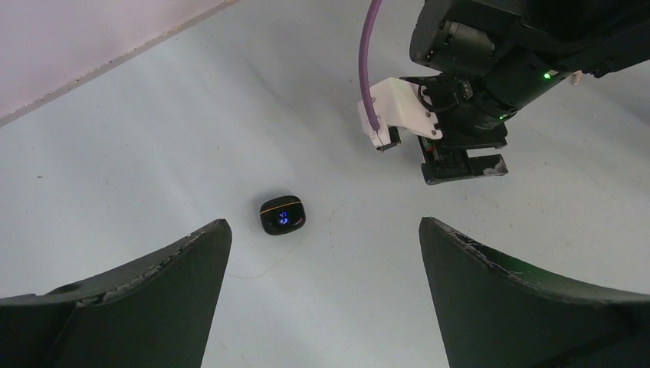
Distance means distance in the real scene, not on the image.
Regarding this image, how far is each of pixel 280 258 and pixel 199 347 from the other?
0.924 feet

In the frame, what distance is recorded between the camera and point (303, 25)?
0.535m

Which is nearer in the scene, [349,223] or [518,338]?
[518,338]

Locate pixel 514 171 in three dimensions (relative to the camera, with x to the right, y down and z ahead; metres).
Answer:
(0.249, -0.017, 0.436)

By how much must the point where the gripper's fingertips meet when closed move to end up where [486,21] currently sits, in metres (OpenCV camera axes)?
(0.109, -0.129, 0.072)

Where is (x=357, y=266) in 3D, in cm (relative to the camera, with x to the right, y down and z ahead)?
(3.6, 9.7, 39.1)

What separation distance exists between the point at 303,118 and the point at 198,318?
0.381 m

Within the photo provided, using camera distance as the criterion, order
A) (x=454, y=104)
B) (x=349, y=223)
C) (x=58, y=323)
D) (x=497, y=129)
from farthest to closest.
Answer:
(x=349, y=223) → (x=497, y=129) → (x=454, y=104) → (x=58, y=323)

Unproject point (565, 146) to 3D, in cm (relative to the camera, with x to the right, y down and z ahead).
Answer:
(32.7, -5.1, 44.9)

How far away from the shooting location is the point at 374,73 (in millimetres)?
497

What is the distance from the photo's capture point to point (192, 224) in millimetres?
411

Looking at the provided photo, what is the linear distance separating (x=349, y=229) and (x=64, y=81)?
48.7 centimetres

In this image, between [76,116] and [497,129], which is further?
[76,116]

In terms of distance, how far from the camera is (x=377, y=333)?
14.31 inches

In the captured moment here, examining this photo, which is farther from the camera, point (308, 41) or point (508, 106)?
point (308, 41)

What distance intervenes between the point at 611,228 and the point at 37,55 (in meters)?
0.790

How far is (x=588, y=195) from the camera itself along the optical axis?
422mm

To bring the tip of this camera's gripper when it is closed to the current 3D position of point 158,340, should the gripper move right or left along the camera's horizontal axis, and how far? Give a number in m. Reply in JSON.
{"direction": "left", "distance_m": 0.044}

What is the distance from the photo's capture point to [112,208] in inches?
16.52

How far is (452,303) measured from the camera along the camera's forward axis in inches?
4.31

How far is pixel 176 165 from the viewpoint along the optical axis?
442 millimetres

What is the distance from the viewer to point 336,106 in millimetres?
475

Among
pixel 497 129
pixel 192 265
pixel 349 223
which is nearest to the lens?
pixel 192 265

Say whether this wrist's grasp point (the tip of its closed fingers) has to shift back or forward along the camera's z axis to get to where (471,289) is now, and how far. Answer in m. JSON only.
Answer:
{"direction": "back", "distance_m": 0.055}

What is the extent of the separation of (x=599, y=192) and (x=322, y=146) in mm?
366

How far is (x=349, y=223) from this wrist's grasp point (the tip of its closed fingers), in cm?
26.4

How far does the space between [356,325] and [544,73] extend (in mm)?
298
